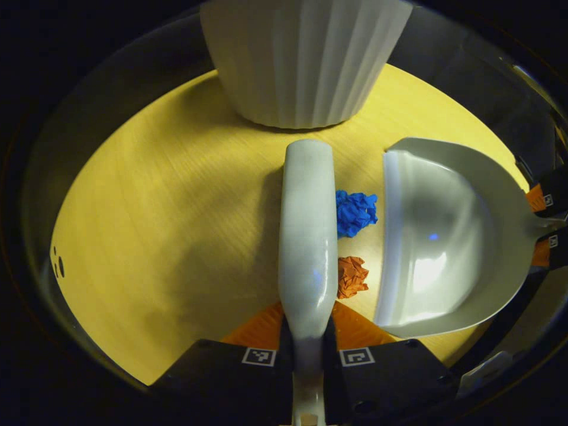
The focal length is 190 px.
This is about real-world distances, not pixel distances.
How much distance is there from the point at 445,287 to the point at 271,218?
19.8 cm

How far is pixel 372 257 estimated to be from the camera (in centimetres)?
14.4

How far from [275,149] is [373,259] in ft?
0.48

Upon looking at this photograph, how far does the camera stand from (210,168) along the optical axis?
0.561 ft

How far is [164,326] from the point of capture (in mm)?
136

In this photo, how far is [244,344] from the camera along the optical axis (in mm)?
78

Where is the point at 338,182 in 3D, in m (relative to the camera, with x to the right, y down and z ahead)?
(0.048, -0.031, 0.162)

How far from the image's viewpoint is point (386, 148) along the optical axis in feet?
0.55

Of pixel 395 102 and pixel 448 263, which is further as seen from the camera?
pixel 395 102

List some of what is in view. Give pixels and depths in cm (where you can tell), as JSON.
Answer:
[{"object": "desktop", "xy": [174, 225], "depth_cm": 15.9}, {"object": "dustpan", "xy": [447, 237]}, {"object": "broom", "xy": [307, 230], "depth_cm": 10.5}]

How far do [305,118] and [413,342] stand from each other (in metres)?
0.20

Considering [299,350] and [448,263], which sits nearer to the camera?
[299,350]

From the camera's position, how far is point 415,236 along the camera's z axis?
0.14 metres

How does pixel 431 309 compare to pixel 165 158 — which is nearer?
pixel 431 309

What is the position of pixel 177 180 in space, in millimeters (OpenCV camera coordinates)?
(-110, -37, 170)

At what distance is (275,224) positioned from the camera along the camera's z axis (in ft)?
0.51

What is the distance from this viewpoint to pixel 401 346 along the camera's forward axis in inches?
2.16

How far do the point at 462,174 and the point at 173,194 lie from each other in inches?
13.03
